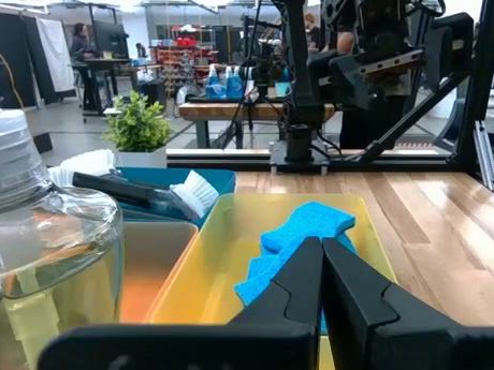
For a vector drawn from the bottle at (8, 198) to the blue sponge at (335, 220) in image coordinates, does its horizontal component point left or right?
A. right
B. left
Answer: A.
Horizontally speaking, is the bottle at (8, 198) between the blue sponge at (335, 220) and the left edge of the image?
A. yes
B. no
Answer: A.
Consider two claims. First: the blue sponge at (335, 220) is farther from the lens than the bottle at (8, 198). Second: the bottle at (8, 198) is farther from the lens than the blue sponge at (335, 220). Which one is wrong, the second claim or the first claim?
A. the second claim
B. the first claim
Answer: A.
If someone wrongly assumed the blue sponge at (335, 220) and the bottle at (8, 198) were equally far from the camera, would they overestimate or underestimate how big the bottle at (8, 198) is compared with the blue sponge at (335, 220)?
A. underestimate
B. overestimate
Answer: B.
